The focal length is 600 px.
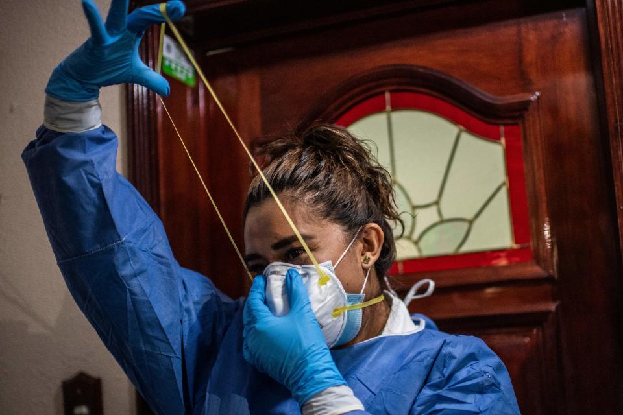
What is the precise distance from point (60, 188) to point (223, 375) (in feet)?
1.59

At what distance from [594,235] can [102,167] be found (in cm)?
119

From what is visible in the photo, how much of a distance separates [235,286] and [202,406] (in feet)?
1.81

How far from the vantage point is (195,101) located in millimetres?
1786

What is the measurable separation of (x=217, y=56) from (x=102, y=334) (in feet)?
3.21

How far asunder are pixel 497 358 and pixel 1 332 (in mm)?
1269

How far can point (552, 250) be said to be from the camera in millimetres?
1551

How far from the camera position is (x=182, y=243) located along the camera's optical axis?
1.67 m

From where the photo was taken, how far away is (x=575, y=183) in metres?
1.55

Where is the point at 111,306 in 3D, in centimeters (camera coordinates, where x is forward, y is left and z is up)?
(113, 38, -19)

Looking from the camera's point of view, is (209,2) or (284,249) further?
(209,2)

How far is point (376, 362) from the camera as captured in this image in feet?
4.05

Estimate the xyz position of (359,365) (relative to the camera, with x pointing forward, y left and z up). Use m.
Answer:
(1.24, -0.10, -0.33)

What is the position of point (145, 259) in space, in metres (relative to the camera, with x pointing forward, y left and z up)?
(1.15, 0.32, -0.10)

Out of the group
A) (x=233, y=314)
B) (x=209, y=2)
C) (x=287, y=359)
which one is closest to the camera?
(x=287, y=359)

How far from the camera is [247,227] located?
1.30m

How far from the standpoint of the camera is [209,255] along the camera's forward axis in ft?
5.76

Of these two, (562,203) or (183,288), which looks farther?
(562,203)

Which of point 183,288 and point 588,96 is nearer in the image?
point 183,288

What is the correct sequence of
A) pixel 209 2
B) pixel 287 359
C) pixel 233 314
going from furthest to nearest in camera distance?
pixel 209 2 → pixel 233 314 → pixel 287 359

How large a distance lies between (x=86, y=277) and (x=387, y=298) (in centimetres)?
69

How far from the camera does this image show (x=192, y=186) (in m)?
1.72

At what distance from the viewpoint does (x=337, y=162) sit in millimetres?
1379
